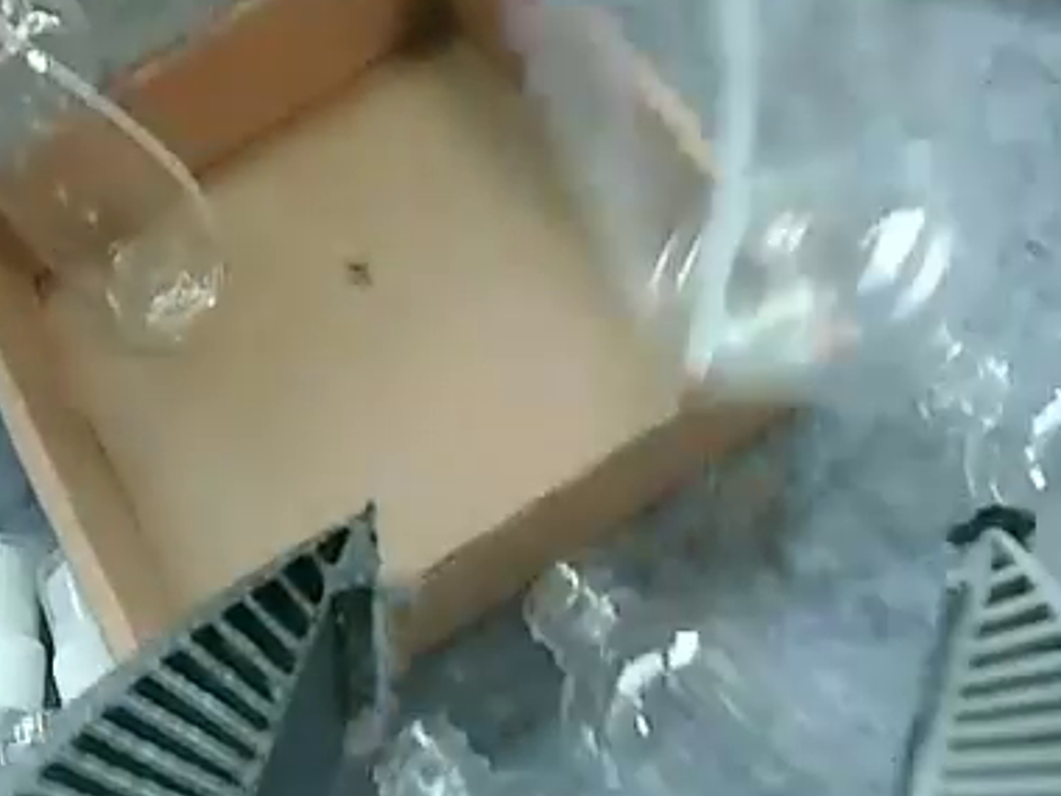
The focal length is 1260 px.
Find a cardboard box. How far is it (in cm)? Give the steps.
Pixel: (420, 350)
Endpoints: (45, 507), (555, 184)
Size in pixels = sqrt((555 - 45)^2 + (507 - 184)^2) = 604 px
Real size ≈ 14.6 cm
Distance from the camera = focal length * real size / size in pixels = 1260 * 14.6 / 604 = 30.5 cm
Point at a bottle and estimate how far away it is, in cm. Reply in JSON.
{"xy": [9, 68], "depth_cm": 24.8}
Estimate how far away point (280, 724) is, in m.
0.104
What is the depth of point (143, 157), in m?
0.288
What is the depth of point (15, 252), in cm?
32.8
